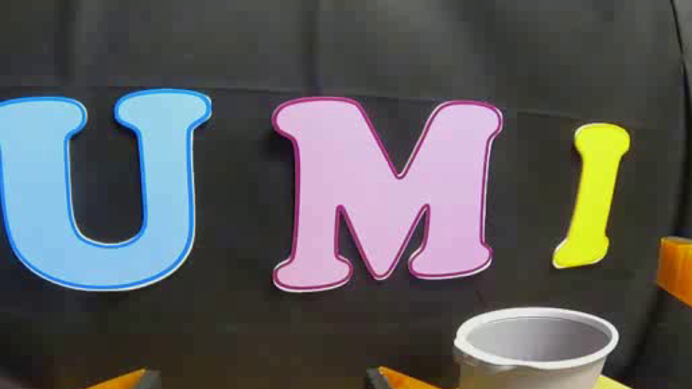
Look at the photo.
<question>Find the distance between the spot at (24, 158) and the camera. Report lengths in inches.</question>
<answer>18.0 in</answer>
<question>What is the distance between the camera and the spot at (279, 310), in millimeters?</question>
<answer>583 mm</answer>
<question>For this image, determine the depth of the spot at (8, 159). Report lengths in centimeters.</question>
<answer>45.0 cm</answer>
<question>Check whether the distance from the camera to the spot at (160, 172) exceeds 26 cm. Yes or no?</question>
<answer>yes</answer>
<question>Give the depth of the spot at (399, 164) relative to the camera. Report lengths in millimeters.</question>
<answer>600 mm</answer>
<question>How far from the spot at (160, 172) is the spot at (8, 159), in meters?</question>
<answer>0.226 m</answer>
